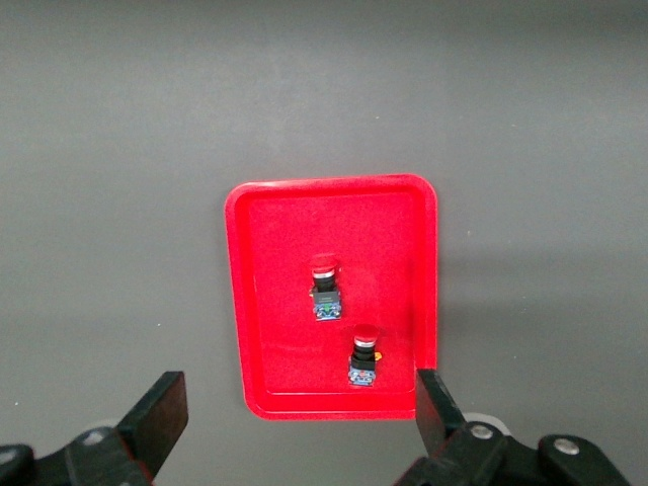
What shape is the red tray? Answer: Rectangle with rounded corners
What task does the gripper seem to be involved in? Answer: Picking or placing small parts
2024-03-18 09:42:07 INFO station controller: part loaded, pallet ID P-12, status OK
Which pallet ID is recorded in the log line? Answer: P-12
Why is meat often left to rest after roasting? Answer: Resting helps the meat keep more of its juices when it is cut.
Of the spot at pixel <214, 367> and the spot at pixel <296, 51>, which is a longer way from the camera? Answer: That's the spot at pixel <214, 367>.
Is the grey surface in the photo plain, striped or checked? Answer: Plain
